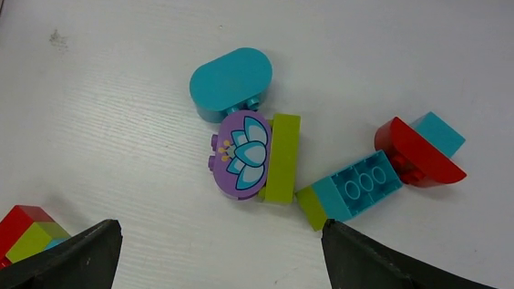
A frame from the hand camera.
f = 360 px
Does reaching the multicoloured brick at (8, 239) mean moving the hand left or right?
left
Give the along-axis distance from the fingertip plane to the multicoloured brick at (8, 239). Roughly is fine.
about 5 cm
